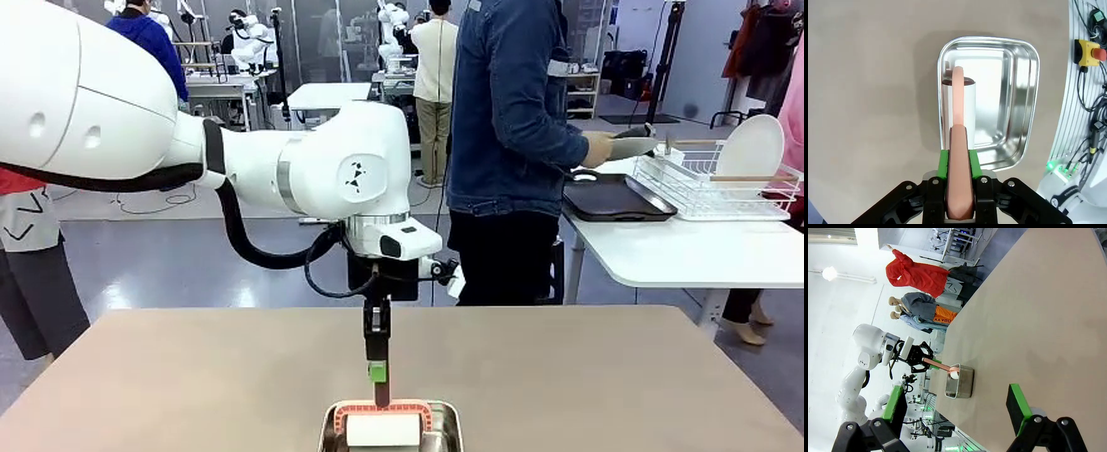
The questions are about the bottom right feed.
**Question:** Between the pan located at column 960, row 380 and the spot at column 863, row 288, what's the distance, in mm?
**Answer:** 4822

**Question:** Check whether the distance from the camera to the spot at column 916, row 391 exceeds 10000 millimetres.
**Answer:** No

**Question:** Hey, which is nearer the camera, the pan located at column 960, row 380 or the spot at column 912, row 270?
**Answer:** pan located at column 960, row 380

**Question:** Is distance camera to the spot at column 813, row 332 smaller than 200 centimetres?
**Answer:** No

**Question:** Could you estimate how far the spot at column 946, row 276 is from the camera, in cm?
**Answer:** 249.5

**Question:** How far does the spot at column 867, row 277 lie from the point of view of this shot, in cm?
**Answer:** 426.9

